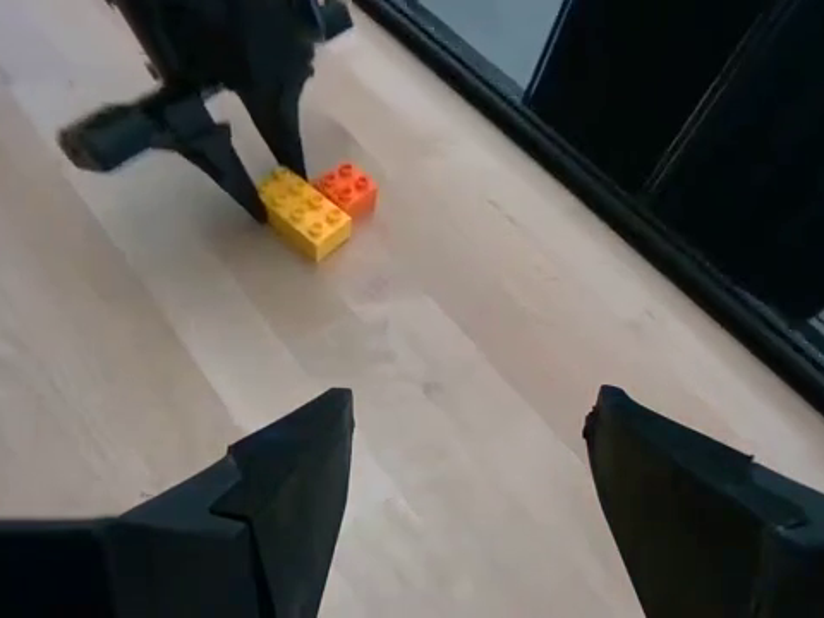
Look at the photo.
Question: So in this frame, is the yellow brick at <308, 220> off to the right or the left of the gripper?
Answer: left

Question: Is the small orange block at <345, 186> left of the claw? Answer yes or no.
Answer: yes

